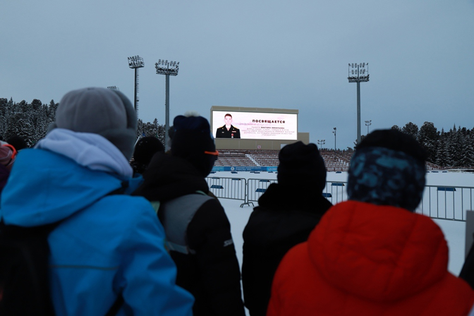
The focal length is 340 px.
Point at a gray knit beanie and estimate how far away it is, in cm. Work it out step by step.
Pixel: (99, 116)
Edges: (60, 102), (136, 129)
Span in the image = sqrt((136 - 60)**2 + (129 - 102)**2) = 81 px
True span ~ 22.8 cm
Depth = focal length * true span / span in the image = 340 * 22.8 / 81 = 95.7 cm
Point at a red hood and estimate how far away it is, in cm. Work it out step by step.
Pixel: (378, 250)
Edges: (308, 240), (447, 260)
Span in the image = sqrt((447 - 308)**2 + (260 - 240)**2) = 140 px
True span ~ 38.4 cm
Depth = focal length * true span / span in the image = 340 * 38.4 / 140 = 93.3 cm
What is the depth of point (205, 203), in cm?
99.3
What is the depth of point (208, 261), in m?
0.99
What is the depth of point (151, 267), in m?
0.94
